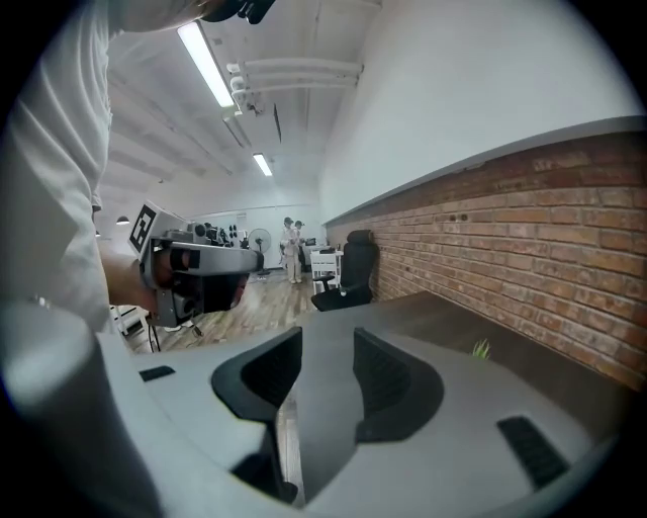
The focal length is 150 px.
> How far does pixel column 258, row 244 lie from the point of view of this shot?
4511 millimetres
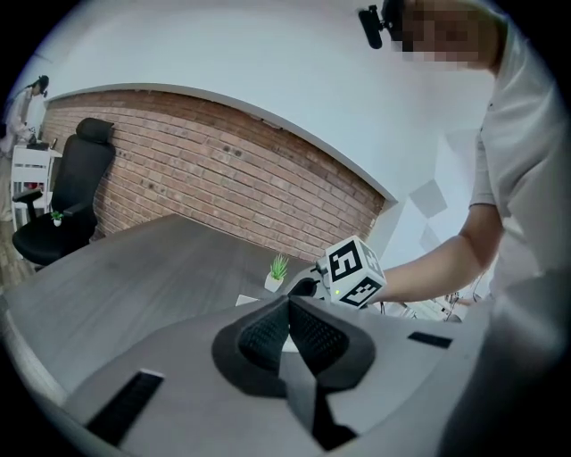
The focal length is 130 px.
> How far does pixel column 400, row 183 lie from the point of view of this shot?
743 millimetres
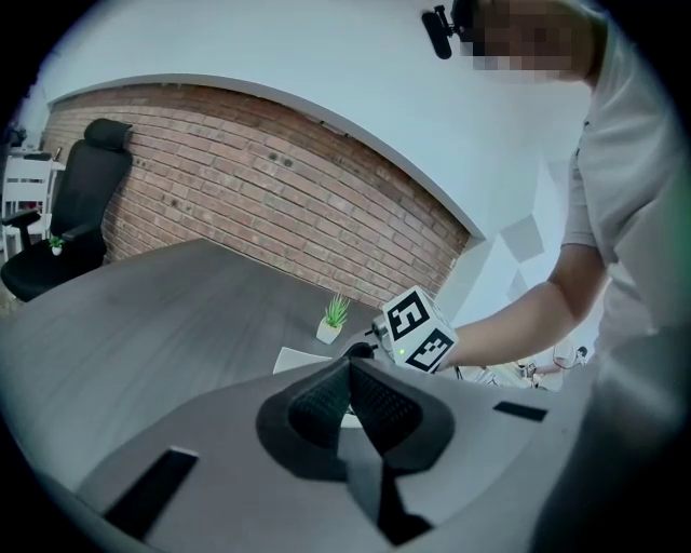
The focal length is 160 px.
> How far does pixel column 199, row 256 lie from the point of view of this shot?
439 millimetres
